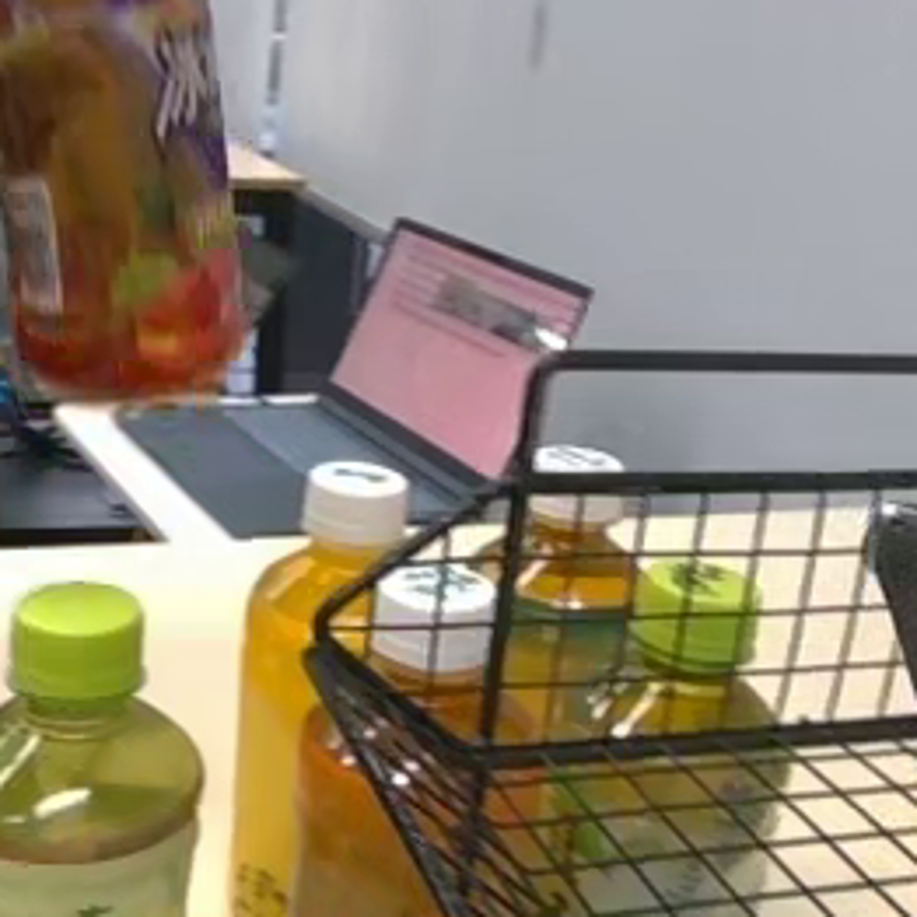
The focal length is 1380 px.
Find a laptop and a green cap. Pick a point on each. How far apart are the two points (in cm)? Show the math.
Laptop: at (460, 320), depth ≈ 124.7 cm
Green cap: at (694, 624), depth ≈ 34.4 cm
Gap in the image plane ≈ 15.0 cm
Depth gap = 124.7 - 34.4 = 90.3 cm
Distance = √(gap in the image plane² + depth gap²) = √(15.0² + 90.3²) = 91.5 cm
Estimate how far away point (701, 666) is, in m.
0.35
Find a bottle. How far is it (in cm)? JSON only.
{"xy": [358, 502], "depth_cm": 33.0}
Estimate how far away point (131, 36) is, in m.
0.32
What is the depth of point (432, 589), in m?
0.33
